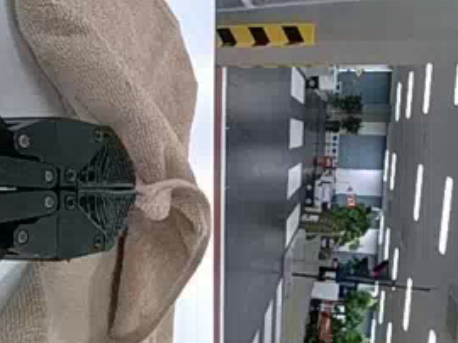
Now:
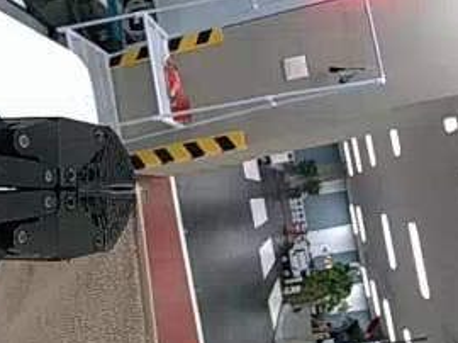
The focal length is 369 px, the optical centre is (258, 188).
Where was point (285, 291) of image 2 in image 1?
[303, 217]
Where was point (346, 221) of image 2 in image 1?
[378, 166]
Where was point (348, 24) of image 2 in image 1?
out of view
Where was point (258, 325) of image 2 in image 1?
[273, 240]
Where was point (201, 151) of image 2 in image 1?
[265, 39]
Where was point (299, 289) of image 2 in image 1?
[317, 219]
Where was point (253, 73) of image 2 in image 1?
out of view
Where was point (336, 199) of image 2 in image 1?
[373, 142]
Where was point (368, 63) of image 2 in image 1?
out of view
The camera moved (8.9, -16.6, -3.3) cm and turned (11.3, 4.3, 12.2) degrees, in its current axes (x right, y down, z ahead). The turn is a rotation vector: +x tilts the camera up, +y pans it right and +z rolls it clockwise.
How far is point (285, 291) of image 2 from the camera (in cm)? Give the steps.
Same point in image 1: (303, 217)
Lens distortion: small
Corrected for the turn = (303, 217) rotated by (-11.3, -4.3, -12.2) degrees = (289, 284)
Shift in y = 284 - 291 = -7 px, too small to triangulate
Depth ≈ 909.9 cm
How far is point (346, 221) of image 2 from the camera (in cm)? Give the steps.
Same point in image 1: (378, 166)
Lens distortion: small
Corrected for the turn = (378, 166) rotated by (-11.3, -4.3, -12.2) degrees = (349, 217)
Shift in y = 217 - 221 = -4 px, too small to triangulate
Depth ≈ 1041.8 cm
